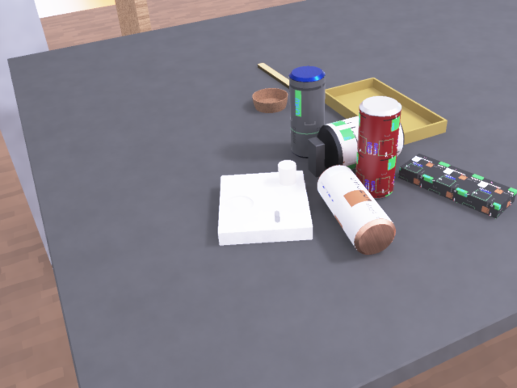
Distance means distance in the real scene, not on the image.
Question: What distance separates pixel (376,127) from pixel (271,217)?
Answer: 17.5 cm.

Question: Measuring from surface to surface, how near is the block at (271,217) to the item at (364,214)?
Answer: 1.6 cm.

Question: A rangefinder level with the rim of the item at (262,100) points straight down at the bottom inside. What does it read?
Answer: 1.9 cm.

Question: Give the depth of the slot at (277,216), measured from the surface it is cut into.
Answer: 0.9 cm.

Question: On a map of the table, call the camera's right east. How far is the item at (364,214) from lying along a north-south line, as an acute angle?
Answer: 13 degrees.

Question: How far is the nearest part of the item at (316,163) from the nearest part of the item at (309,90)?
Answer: 2.6 cm.

